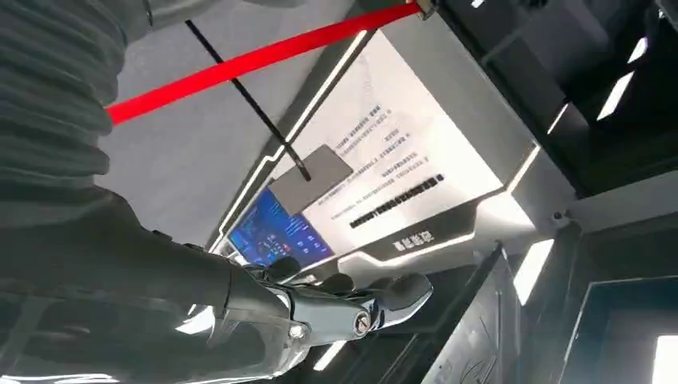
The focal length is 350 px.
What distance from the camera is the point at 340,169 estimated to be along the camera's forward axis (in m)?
1.420

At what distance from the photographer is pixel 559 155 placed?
348.7cm

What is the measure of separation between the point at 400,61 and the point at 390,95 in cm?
29.3

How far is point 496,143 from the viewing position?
306.4 cm

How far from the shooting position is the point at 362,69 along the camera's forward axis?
115.59 inches

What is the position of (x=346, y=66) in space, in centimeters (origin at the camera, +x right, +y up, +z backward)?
(6.2, 113.7, -305.5)

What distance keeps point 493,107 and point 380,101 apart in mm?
1091

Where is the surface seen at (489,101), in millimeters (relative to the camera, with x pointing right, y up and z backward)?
(1389, 864, -3186)

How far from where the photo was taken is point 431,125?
9.577ft

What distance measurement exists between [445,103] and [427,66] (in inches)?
13.44

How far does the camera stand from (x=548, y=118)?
11.048ft

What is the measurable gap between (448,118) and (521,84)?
1.100 m

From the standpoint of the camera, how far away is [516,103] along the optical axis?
337.5cm

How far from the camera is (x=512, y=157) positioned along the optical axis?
3.144 m

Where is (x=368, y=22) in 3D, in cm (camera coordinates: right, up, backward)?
(9.0, 53.0, -105.9)

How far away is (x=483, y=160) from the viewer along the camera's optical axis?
9.450 ft
